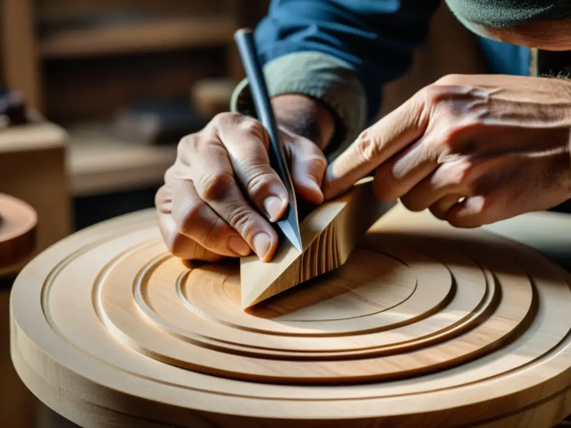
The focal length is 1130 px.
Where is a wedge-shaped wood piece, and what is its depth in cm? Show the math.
Pixel: (316, 244)
Endpoints: (242, 299), (377, 198)
Apparent size = √((377 − 242)² + (299 − 198)²) = 169 px
Actual size ≈ 11.0 cm
Depth = focal length × actual size ÷ apparent size = 1130 × 11.0 ÷ 169 = 73.6 cm
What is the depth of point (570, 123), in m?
0.760
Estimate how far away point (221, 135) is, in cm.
79.5
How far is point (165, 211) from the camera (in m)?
0.789
